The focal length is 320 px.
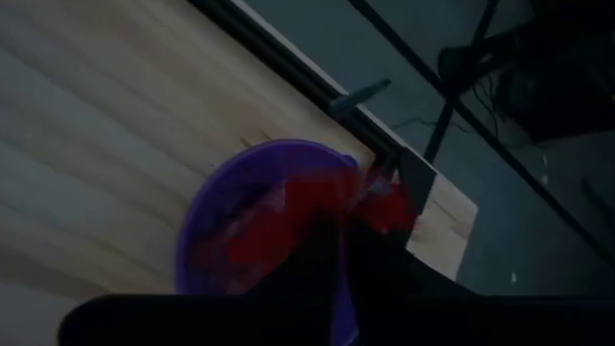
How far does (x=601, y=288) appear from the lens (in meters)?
2.174

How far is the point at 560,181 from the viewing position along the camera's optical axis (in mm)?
2079

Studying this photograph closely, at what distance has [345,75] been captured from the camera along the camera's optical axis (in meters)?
1.390

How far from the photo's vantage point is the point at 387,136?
37.5 centimetres

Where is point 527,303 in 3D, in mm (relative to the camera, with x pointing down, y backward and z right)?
(14, -35, 24)

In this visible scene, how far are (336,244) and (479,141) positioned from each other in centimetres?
192.4

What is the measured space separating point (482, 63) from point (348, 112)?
158.3 centimetres

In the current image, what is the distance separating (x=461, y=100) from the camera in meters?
1.713

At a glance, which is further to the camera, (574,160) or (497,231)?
(574,160)

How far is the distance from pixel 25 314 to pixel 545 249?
2.396 m

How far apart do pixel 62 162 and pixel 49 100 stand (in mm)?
49

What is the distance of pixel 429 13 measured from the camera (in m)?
1.669

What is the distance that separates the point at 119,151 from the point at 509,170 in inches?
81.16

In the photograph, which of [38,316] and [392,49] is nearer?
[38,316]

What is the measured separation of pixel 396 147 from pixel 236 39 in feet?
0.686

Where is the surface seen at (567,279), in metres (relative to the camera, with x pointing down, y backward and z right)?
(0.671, -2.003, 1.637)

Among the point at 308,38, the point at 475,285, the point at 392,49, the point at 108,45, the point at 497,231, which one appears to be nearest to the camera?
the point at 108,45

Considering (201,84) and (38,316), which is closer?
(38,316)

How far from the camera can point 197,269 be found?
0.598 ft

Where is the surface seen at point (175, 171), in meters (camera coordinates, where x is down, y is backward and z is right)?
(-0.002, -0.287, -0.116)

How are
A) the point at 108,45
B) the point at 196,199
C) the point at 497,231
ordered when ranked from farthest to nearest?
the point at 497,231, the point at 108,45, the point at 196,199

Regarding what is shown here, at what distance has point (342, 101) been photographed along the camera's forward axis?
34.3cm

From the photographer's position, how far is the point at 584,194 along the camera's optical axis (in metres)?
2.198
